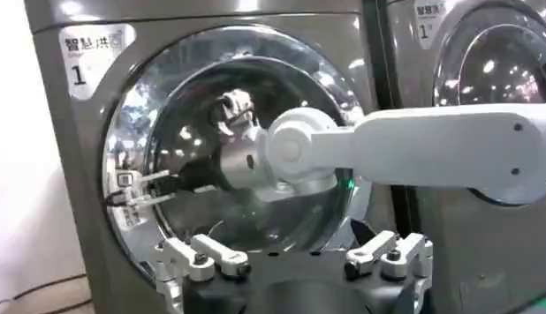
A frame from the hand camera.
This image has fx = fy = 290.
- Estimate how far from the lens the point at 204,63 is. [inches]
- 21.8 in.
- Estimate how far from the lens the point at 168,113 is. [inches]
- 21.1 in.
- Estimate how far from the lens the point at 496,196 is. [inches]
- 30.3 in.
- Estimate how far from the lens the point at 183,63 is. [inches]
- 21.3 in.
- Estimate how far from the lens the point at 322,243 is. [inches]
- 23.7 in.
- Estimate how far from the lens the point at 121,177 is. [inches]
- 19.6 in.
